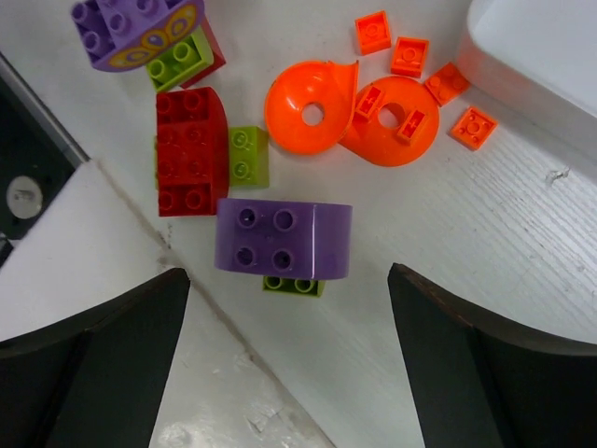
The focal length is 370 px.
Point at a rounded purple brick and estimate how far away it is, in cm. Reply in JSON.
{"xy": [282, 238], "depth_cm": 15.0}
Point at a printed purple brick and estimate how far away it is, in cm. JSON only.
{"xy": [134, 28], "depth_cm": 16.7}
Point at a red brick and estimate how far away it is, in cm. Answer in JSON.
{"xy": [191, 149], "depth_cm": 18.3}
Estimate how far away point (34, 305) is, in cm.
25.5
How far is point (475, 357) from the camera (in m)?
0.08
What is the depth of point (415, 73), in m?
0.18
